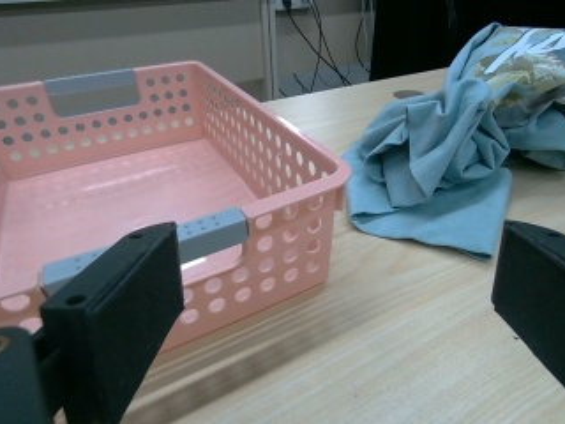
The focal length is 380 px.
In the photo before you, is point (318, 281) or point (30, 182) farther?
point (30, 182)

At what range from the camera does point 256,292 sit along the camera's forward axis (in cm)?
21.5

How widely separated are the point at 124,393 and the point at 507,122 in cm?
35.9

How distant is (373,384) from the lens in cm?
18.7

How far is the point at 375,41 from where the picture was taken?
1.544 meters

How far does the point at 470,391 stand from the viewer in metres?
0.181

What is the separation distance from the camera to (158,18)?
1432mm

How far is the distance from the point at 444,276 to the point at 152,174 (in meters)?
0.278

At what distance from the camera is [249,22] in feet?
5.212

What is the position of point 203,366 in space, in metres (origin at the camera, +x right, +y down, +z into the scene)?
(-0.041, 0.081, 0.202)

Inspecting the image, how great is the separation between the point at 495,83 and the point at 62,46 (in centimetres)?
147.3

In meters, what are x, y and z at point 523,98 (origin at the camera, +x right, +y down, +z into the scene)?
(0.207, -0.098, 0.314)

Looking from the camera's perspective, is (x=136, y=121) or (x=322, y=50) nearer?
(x=136, y=121)

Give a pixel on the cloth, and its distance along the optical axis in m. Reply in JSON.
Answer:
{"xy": [482, 133], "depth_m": 0.301}

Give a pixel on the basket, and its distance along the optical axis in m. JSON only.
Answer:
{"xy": [274, 121], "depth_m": 0.261}

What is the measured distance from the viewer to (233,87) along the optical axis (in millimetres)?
324

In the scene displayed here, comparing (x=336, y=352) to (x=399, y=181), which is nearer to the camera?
(x=336, y=352)

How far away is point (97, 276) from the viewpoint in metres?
0.072

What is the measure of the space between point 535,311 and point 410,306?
0.151 meters
